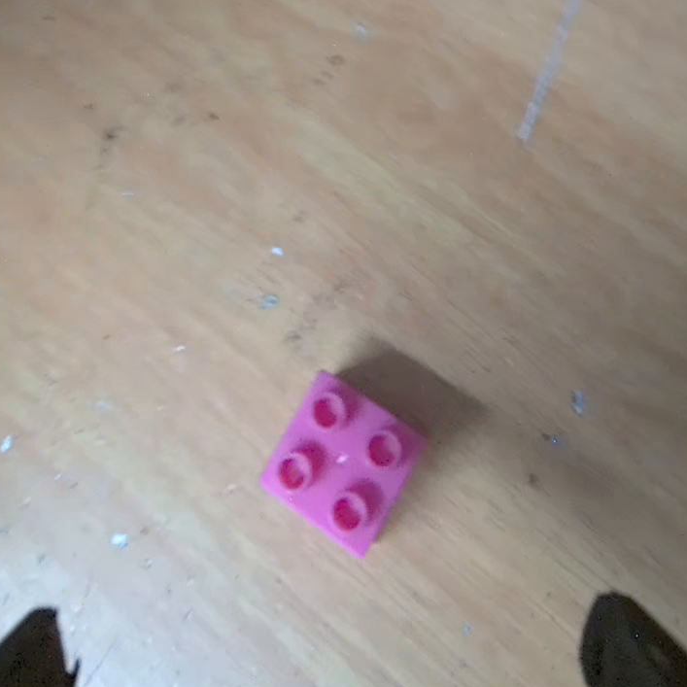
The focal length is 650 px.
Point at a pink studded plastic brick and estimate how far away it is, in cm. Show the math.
Position in the image: (338, 471)
Edge pixels: (287, 429), (396, 498)
Size in pixels = sqrt((396 - 287)^2 + (498 - 429)^2) = 129 px
Real size: about 3.1 cm
Distance = focal length * real size / size in pixels = 650 * 3.1 / 129 = 15.6 cm
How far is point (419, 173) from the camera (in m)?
0.194
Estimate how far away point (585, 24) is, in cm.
19.6
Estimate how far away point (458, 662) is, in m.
0.164
